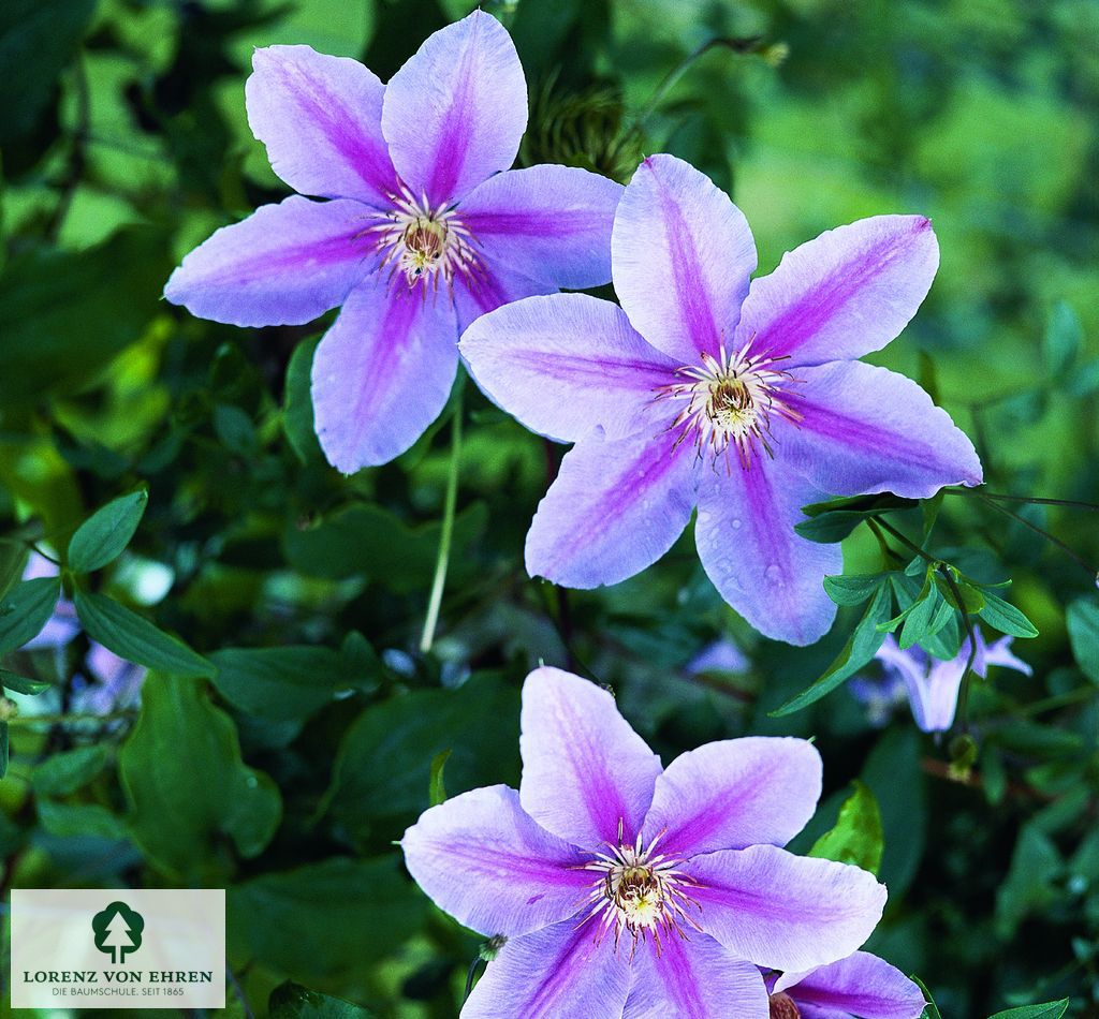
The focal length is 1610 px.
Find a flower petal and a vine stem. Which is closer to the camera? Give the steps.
Flower petal: at (566, 366), depth ≈ 39.9 cm
Vine stem: at (444, 530), depth ≈ 46.9 cm
Comparison: 39.9 < 46.9
Answer: flower petal
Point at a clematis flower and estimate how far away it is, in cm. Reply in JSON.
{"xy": [720, 398], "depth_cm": 41.7}
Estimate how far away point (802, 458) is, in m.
0.416
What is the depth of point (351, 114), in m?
0.406
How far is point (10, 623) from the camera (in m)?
0.411
